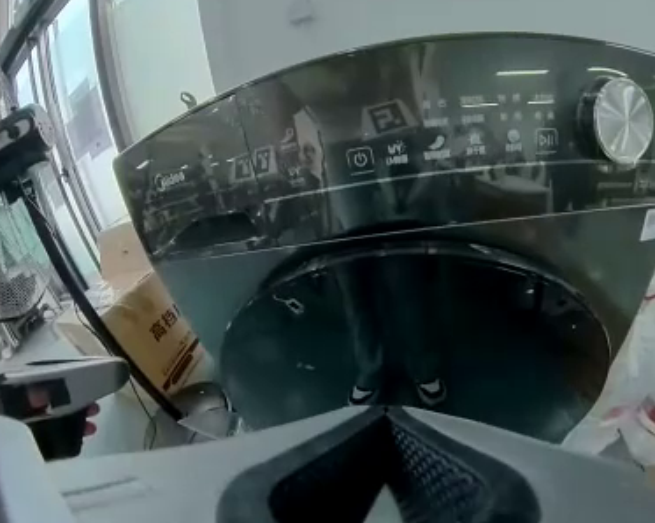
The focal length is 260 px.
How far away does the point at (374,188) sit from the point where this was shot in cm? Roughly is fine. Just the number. 19
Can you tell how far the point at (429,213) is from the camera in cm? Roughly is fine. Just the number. 19
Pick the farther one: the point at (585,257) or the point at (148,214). point at (148,214)
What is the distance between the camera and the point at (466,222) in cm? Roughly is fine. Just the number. 18
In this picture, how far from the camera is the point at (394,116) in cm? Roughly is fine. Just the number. 16
